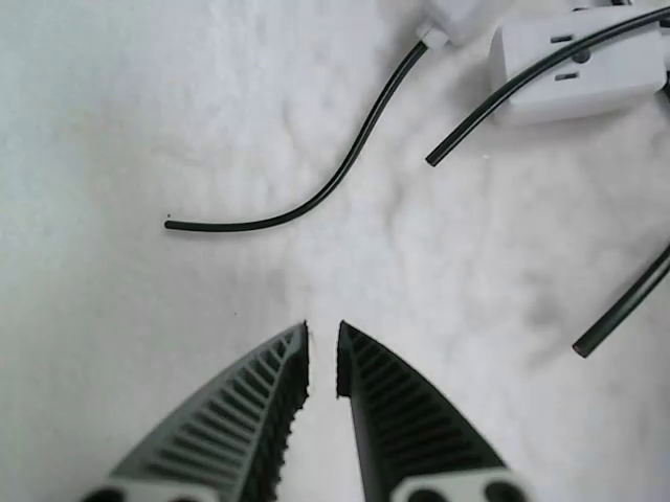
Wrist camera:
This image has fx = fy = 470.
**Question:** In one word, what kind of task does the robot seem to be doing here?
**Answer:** Wiring

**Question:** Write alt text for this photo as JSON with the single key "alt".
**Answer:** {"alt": "A gripper with dark ribbed fingers points toward black cables and a white outlet block on a pale surface."}

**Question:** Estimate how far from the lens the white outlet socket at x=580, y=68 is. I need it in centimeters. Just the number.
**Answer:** 13.4

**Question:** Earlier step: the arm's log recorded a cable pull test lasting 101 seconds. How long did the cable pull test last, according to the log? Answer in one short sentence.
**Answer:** The cable pull test lasted 101 seconds.

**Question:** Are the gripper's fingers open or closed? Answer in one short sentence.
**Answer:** The gripper is slightly open, with a narrow gap between its fingertips.

